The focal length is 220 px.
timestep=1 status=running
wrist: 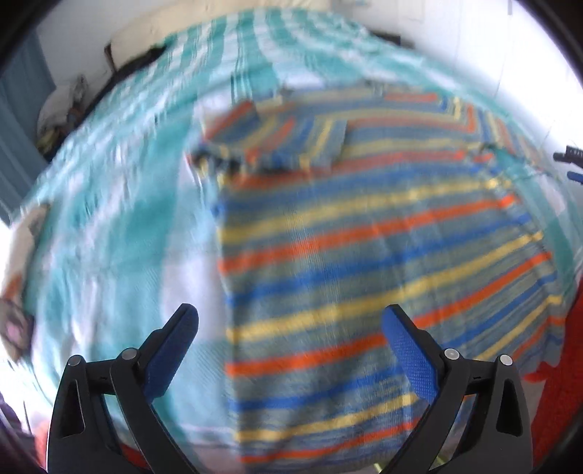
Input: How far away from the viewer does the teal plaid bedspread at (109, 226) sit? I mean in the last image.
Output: Looking through the camera, the teal plaid bedspread at (109, 226) is about 23.2 cm away.
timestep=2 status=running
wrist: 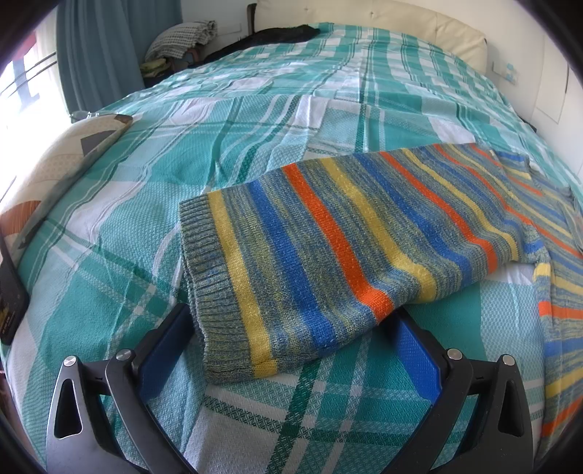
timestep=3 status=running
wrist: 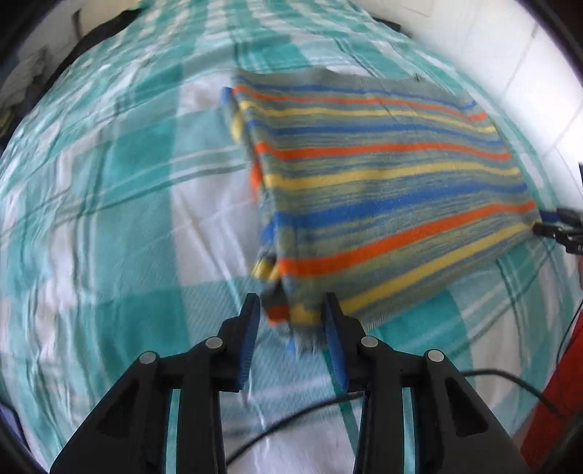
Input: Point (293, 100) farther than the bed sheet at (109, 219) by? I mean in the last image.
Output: The offset in depth of point (293, 100) relative to the bed sheet at (109, 219) is 5.9 cm.
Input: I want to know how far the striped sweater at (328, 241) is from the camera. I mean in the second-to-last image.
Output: The image puts the striped sweater at (328, 241) at a depth of 10.8 cm.
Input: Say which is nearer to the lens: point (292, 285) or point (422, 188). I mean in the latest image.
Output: Between point (292, 285) and point (422, 188), the one that comes first in depth is point (292, 285).
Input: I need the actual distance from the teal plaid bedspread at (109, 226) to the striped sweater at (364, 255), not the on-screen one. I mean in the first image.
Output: The segment joining the teal plaid bedspread at (109, 226) and the striped sweater at (364, 255) has a length of 30.6 cm.
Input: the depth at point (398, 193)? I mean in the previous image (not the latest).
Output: Along the camera's viewing axis, point (398, 193) is 12.7 cm out.
